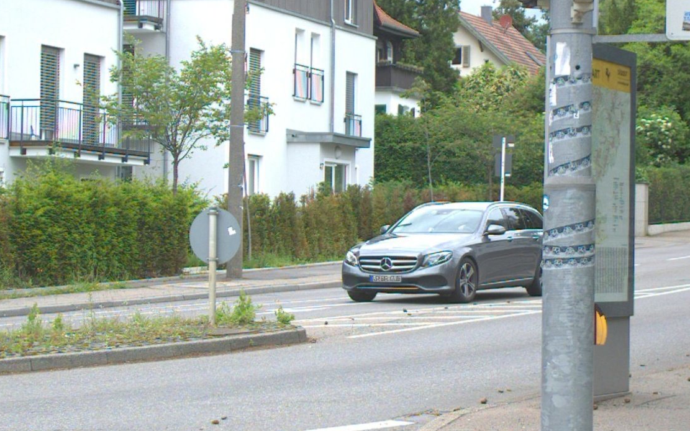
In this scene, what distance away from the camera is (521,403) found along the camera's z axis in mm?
16466

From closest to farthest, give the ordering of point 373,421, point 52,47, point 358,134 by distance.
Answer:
point 373,421
point 52,47
point 358,134

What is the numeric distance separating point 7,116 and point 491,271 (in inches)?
780

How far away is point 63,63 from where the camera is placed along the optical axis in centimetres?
5055

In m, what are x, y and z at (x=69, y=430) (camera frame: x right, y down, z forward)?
(-1.83, 1.42, 14.08)

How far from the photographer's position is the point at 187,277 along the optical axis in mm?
39386

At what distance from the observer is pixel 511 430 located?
14.0m

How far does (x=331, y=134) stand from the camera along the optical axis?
62576 millimetres

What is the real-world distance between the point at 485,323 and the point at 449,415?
1044 centimetres

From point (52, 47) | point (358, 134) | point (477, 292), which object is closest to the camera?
point (477, 292)

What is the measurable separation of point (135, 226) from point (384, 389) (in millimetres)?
21417

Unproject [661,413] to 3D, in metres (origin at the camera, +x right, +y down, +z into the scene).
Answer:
(2.20, 1.37, 14.92)

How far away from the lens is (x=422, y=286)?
31.0 metres

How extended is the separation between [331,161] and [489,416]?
48.3 m

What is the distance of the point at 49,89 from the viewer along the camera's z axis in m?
49.6

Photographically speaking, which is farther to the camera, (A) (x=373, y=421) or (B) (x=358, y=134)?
(B) (x=358, y=134)

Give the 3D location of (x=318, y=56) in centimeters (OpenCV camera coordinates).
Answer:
(-81, -475, 6430)

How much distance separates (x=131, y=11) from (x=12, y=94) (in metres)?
6.19

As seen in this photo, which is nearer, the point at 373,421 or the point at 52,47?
the point at 373,421

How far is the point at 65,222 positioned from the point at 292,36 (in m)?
26.2

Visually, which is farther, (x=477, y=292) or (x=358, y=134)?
(x=358, y=134)

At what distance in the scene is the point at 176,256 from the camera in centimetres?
3966

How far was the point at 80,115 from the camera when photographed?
51209 mm
